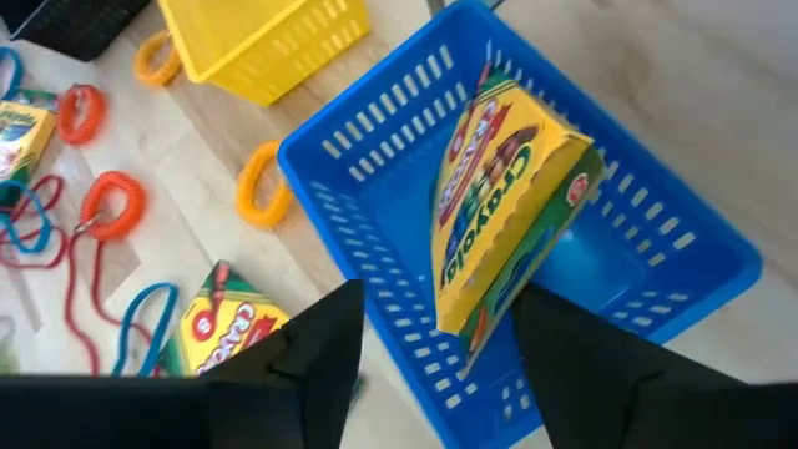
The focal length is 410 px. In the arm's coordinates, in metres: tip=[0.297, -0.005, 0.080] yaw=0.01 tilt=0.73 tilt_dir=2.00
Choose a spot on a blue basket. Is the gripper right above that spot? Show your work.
Blue basket: pixel (650, 262)
Going straight down, the gripper lands at: (486, 320)
Gap right in the image ≈ 0.071 m
Gap up in the image ≈ 0.021 m
Image right, in the arm's axes = (cos(yaw), sin(yaw)) = (cos(0.01), sin(0.01)) = (1.000, 0.010)
Image up, in the arm's axes = (-sin(yaw), cos(yaw)) = (-0.010, 1.000)
Move = gap right · image right + gap up · image up = 0.071 · (1.000, 0.010) + 0.021 · (-0.010, 1.000) = (0.071, 0.022) m
Target = tip + move = (0.297, -0.005) + (0.071, 0.022) = (0.368, 0.017) m
Distance to move = √(0.071² + 0.022²) = 0.074 m
Lined up (within 0.02 m)? 0.074 ≥ 0.02, so no
